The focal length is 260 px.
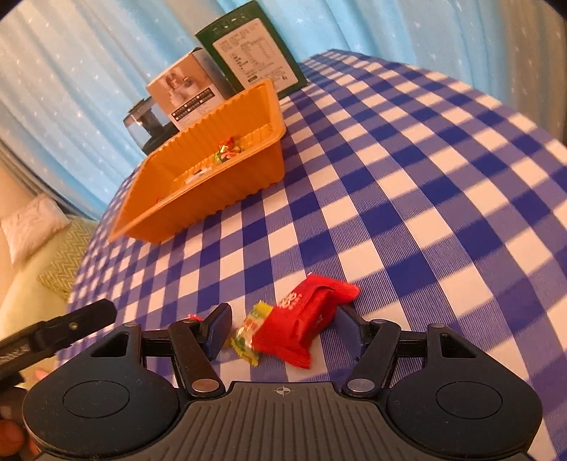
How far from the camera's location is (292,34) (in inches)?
22.69

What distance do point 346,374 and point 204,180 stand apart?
213 millimetres

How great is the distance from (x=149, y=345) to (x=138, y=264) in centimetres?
32.7

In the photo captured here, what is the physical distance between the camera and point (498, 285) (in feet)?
0.402

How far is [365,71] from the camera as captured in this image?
0.366 metres

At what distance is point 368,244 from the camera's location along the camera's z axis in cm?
19.2

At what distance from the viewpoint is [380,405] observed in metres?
0.051

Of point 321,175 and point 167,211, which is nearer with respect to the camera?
point 321,175

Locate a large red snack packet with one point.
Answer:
(305, 326)

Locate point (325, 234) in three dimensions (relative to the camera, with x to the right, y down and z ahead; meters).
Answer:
(0.035, -0.010, 0.220)

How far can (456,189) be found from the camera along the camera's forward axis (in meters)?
0.176

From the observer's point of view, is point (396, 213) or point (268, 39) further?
point (268, 39)

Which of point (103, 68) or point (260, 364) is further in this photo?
point (103, 68)

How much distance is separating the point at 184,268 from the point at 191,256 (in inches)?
0.65

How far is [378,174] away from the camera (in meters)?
0.229

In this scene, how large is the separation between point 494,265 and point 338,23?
78.8cm

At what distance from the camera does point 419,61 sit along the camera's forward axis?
1.960 feet

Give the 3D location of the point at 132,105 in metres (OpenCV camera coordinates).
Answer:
(-0.570, -0.532, 0.787)

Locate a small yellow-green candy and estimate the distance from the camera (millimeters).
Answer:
(250, 328), 171 millimeters

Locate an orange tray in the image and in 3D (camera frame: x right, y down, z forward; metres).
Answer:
(198,202), at (-0.098, -0.050, 0.298)
